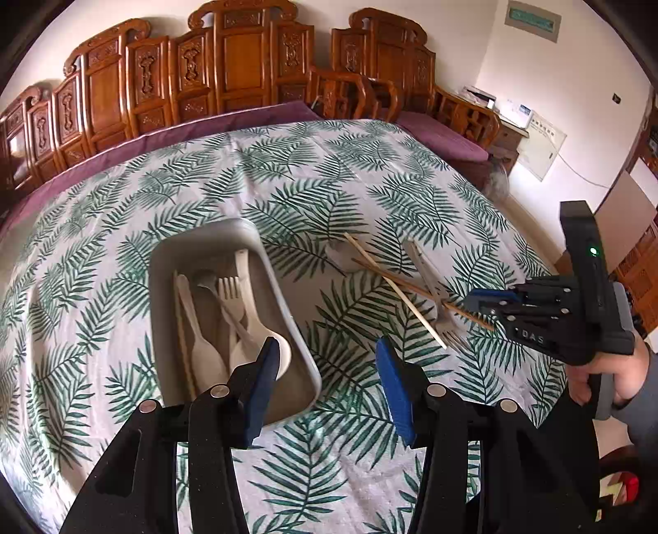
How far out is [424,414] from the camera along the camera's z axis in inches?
2.55

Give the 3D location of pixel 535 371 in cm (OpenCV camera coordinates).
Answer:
(28.2, 12.5, 24.2)

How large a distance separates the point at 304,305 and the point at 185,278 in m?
0.142

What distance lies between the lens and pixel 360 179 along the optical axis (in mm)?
432

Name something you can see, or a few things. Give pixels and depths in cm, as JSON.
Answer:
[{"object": "white fork", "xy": [232, 296], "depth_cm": 24.4}, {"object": "fern-print tablecloth", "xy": [296, 173], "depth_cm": 42.2}]

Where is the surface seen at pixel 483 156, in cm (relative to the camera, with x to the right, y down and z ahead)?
(75.9, -60.6, 96.5)

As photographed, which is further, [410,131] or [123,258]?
[410,131]

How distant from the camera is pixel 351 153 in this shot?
496mm

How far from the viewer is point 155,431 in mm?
52

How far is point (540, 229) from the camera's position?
4.226 ft

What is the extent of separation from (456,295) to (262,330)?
0.241 m

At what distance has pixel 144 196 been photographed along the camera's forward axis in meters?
0.352

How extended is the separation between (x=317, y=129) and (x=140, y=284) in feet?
1.794

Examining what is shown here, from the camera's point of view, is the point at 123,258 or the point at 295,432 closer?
the point at 295,432

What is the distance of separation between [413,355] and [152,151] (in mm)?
690

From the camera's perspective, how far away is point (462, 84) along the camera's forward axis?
4.100 feet

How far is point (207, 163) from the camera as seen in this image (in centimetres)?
42.5

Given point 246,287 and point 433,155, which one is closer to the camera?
point 246,287
